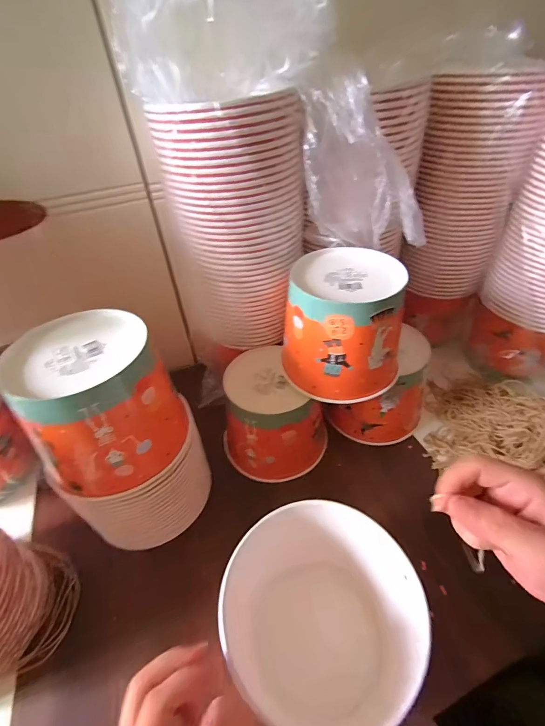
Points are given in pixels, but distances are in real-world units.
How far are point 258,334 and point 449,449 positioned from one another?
33.3cm

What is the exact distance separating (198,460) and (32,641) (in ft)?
0.838

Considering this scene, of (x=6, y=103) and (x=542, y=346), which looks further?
(x=6, y=103)

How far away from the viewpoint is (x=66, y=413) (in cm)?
29.8

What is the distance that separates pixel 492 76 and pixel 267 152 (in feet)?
0.959

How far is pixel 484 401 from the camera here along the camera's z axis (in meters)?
0.555

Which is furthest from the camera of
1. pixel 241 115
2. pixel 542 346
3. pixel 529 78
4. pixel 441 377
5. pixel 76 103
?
pixel 76 103

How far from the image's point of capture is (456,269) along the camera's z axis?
563 millimetres

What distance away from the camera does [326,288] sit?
391 millimetres

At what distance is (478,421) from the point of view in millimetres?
535

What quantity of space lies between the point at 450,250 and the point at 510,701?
0.633 meters

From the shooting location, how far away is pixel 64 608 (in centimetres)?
40.1

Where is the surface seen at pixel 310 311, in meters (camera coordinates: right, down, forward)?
(0.042, -0.056, 0.377)

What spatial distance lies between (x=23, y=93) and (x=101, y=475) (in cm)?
79.5

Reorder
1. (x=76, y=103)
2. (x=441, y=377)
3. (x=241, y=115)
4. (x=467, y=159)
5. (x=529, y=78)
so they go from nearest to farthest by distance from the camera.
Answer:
(x=241, y=115)
(x=529, y=78)
(x=467, y=159)
(x=441, y=377)
(x=76, y=103)

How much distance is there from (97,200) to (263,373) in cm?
57.5

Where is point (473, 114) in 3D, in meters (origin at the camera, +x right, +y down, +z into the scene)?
(0.255, -0.316, 0.438)

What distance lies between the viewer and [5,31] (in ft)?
2.056

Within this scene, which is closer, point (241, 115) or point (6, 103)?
point (241, 115)

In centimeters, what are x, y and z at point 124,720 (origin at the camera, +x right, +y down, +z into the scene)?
(-8.8, 21.3, 20.5)

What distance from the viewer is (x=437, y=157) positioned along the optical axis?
0.487 m

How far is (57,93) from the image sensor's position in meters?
0.719

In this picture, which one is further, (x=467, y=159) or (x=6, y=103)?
(x=6, y=103)
